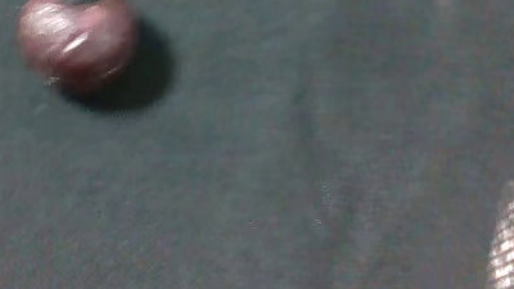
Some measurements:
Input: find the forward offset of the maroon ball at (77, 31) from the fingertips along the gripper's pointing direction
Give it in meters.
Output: about 0.244m
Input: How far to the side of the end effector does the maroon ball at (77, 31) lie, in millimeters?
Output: 45mm left
